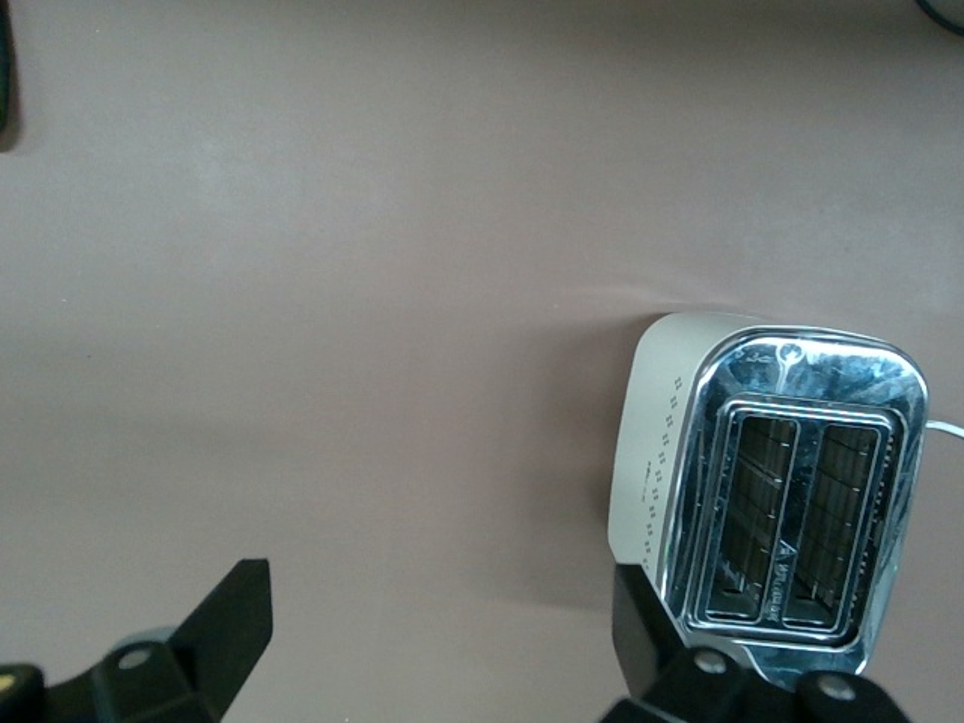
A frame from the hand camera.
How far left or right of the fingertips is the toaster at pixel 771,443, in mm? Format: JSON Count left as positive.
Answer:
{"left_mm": -197}
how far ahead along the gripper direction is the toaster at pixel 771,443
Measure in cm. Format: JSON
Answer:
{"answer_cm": 20.8}
